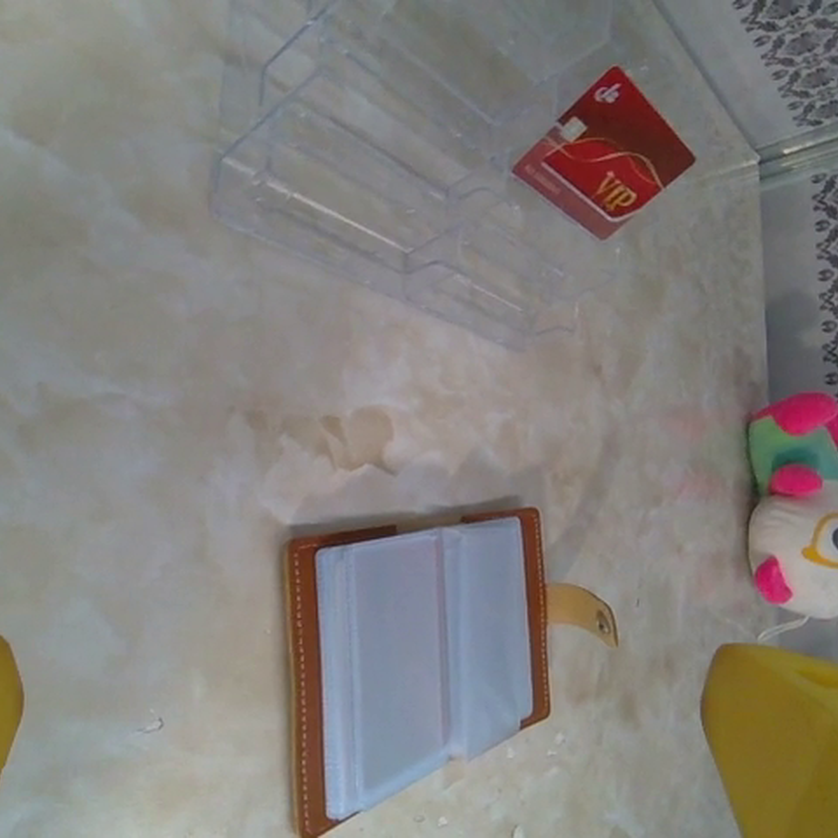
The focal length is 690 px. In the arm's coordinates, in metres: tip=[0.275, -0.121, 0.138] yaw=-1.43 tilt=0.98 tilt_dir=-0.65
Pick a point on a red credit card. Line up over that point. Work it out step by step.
Red credit card: pixel (608, 156)
Going straight down, the gripper lands at: (10, 609)
Offset right in the image: about 0.198 m
Offset up in the image: about 0.184 m
Image right, in the arm's axes = (cos(yaw), sin(yaw)) = (cos(-1.43), sin(-1.43)) = (0.140, -0.990)
Image up, in the arm's axes = (-sin(yaw), cos(yaw)) = (0.990, 0.140)
Move = offset right * image right + offset up * image up = 0.198 * (0.140, -0.990) + 0.184 * (0.990, 0.140) = (0.210, -0.170) m
Target = tip + move = (0.275, -0.121) + (0.210, -0.170) = (0.485, -0.291) m
Length of the move = sqrt(0.210^2 + (-0.170)^2) = 0.270 m
Lined up to begin with (within 0.02 m)? 0.270 >= 0.02, so no
